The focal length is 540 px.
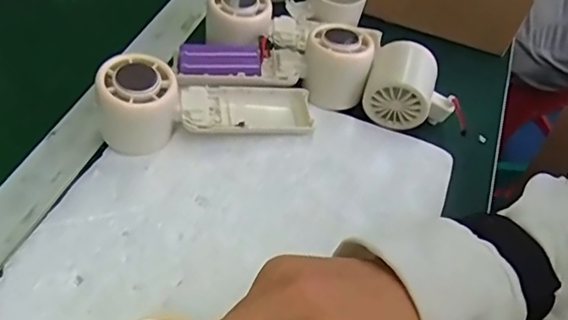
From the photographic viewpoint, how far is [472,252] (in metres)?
0.262

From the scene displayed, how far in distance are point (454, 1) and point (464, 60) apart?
2.28 inches

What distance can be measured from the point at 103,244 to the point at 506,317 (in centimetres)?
24.6

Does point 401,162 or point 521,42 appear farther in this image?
point 521,42

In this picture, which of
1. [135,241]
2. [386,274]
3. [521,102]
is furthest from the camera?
[521,102]

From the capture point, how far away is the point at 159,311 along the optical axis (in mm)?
328

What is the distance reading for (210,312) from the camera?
333 mm

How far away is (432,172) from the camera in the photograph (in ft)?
1.401

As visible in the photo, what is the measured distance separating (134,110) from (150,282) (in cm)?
11.8

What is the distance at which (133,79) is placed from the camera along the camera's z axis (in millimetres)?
381

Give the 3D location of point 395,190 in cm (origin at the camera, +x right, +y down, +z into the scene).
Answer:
(8.5, 2.3, 40.9)

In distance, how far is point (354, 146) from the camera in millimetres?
435

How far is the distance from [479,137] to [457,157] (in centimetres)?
2.5

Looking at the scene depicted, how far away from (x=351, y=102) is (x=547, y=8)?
613 mm

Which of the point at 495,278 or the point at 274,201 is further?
the point at 274,201

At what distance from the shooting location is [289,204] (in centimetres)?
38.9

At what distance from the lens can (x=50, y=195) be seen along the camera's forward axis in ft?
1.258

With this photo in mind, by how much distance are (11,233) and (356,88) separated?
0.283m

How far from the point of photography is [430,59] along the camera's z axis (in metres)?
0.454

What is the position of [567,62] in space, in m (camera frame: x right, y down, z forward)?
(0.482, -0.166, 0.914)

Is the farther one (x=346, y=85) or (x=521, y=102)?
(x=521, y=102)

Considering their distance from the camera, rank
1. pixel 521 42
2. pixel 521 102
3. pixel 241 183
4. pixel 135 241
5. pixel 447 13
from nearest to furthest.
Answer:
1. pixel 135 241
2. pixel 241 183
3. pixel 447 13
4. pixel 521 42
5. pixel 521 102

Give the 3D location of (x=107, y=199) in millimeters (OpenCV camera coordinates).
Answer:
(-123, 27, 376)
